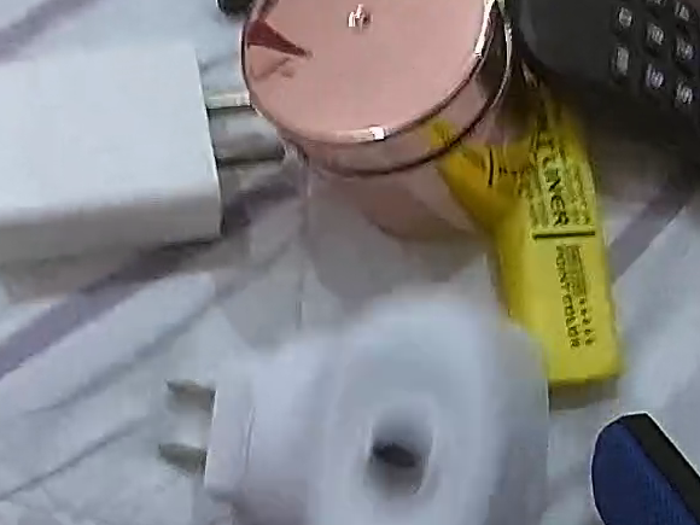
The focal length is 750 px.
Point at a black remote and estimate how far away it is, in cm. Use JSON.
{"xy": [693, 91], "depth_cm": 15.0}
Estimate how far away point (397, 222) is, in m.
0.151
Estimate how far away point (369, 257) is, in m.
0.154
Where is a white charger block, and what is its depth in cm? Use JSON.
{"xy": [83, 162], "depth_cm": 13.7}
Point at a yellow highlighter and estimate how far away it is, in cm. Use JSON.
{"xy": [563, 260], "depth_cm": 14.7}
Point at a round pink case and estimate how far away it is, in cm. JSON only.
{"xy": [369, 56], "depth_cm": 11.7}
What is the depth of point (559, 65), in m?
0.145
